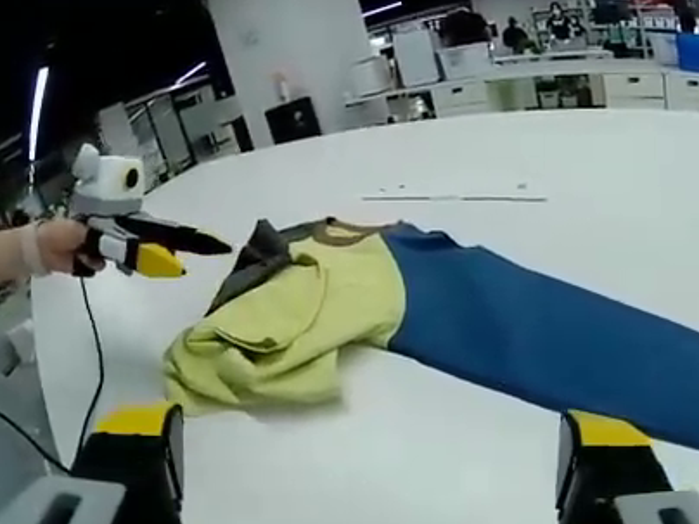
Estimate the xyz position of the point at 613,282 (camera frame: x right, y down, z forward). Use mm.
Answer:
(216, 20, 243)

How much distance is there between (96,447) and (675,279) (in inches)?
14.26

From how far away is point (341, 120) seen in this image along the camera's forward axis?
281.6cm

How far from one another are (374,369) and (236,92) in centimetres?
342.0

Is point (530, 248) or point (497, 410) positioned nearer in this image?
point (497, 410)

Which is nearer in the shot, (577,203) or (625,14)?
(577,203)

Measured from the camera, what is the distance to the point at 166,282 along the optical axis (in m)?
0.53

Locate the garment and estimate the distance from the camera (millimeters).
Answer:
[286, 319], 312 millimeters

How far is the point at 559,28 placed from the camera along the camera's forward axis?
12.346 ft

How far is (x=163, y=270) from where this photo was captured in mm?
261

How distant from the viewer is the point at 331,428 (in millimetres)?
229

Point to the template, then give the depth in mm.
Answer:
[459, 194], 472 mm

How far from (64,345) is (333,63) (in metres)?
2.89

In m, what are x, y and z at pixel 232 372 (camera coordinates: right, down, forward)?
(-0.090, 0.086, 0.263)

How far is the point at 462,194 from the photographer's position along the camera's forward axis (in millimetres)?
469

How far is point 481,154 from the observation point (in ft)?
1.93

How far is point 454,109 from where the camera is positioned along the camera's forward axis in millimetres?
2139

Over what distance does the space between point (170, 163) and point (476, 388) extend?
5780 millimetres

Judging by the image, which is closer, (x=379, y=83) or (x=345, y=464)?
(x=345, y=464)
